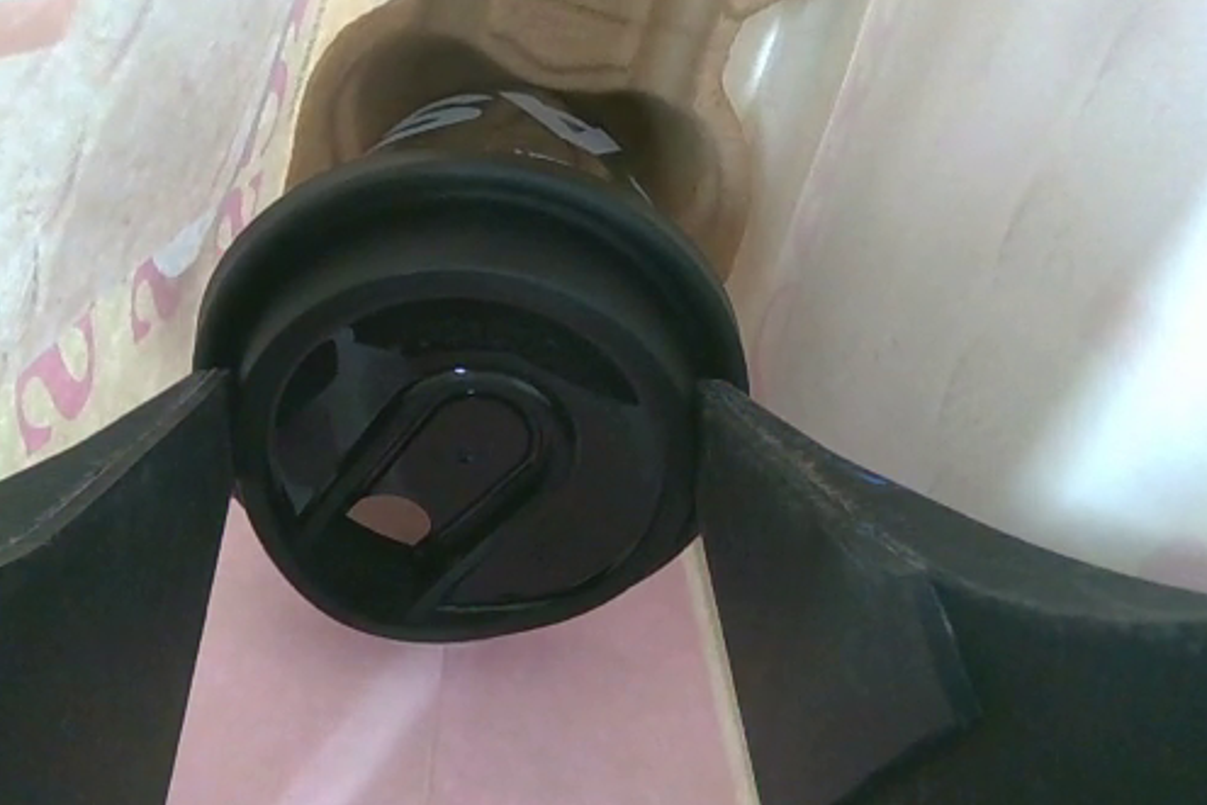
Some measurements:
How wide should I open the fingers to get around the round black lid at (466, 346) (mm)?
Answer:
77
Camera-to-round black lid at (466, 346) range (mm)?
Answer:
133
